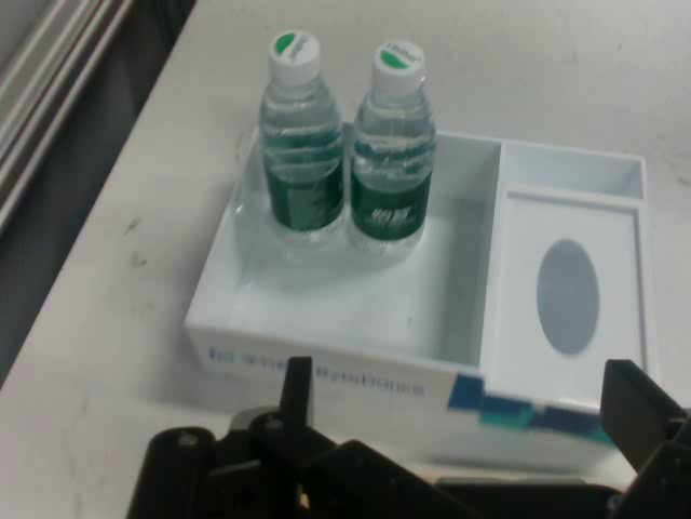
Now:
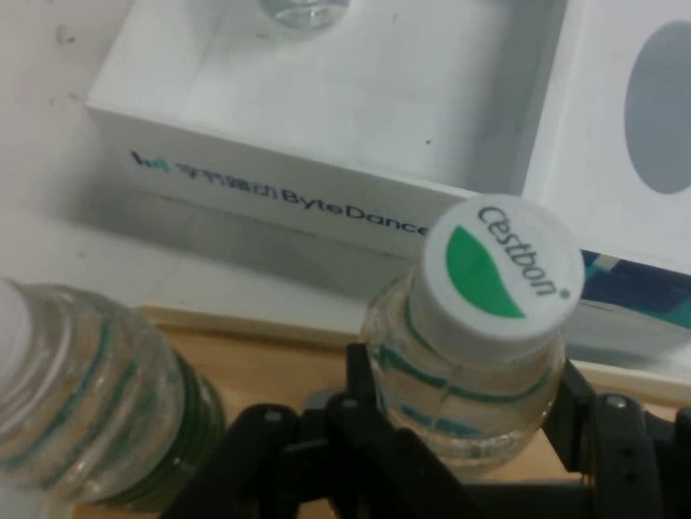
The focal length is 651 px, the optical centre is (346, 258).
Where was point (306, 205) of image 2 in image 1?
[333, 379]
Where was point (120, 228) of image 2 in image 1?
[194, 403]
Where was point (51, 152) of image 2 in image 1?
[138, 350]
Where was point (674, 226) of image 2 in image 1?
[578, 377]
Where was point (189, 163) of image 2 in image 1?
[251, 355]
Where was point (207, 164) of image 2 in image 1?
[264, 355]
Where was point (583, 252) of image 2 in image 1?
[523, 399]
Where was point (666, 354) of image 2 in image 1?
[594, 463]
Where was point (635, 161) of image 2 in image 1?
[548, 336]
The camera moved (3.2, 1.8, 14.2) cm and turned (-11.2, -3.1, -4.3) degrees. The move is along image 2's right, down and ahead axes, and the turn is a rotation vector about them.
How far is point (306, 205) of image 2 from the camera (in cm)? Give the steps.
Match in image 1: (333, 379)
Lens distortion: small
Corrected for the turn = (333, 379) rotated by (11.2, 3.1, 4.3) degrees = (364, 250)
Disparity in x = 364 − 306 = 58 px
Pixels from centre = 364 − 346 = 18 px
Depth = (focal length × move right − pixels from centre × move ahead) / disparity = (651 × 3.2 − 18 × 14.2) / 58 = (2083.2 − 255.6) / 58 = 1827.6 / 58 = 31.5 cm
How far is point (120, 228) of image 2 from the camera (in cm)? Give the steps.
Match in image 1: (194, 403)
Lens distortion: small
Corrected for the turn = (194, 403) rotated by (11.2, 3.1, 4.3) degrees = (228, 263)
Disparity in x = 228 − 120 = 108 px
Pixels from centre = 228 − 346 = -118 px
Depth = (focal length × move right − pixels from centre × move ahead) / disparity = (651 × 3.2 − (-118) × 14.2) / 108 = (2083.2 − (-1675.6)) / 108 = 3758.8 / 108 = 34.8 cm
